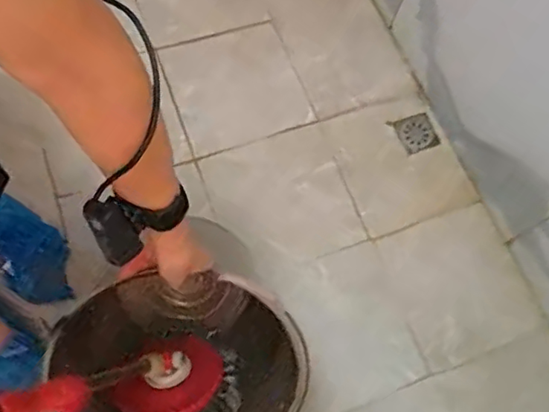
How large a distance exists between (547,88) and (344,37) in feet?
1.864

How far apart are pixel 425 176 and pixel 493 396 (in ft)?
1.530

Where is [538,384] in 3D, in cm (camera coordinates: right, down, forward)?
(50.4, 34.0, 107.5)

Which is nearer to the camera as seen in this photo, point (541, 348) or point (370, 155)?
point (541, 348)

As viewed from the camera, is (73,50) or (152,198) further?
(152,198)

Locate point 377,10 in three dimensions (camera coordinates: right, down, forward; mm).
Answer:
(246, -468, 1344)

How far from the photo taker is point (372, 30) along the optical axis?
1346 mm

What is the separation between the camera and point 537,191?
3.364 feet

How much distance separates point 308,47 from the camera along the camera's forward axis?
1.341m

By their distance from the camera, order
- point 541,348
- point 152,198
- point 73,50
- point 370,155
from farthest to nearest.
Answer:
point 370,155 > point 541,348 > point 152,198 > point 73,50

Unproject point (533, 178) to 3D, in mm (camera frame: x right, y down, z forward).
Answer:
(470, -49, 1023)

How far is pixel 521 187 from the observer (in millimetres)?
1065

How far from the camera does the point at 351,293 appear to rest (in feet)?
3.761

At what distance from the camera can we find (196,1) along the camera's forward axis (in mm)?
1362

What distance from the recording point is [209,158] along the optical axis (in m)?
1.216

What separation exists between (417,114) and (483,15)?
1.102 feet

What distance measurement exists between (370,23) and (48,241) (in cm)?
87.8

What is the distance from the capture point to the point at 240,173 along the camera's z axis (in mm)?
1216

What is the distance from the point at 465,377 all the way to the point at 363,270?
0.286 metres

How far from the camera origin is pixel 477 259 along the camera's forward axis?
1143 mm

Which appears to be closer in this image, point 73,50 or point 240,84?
point 73,50

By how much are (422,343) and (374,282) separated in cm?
15.0

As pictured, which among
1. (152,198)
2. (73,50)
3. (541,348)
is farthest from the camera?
(541,348)
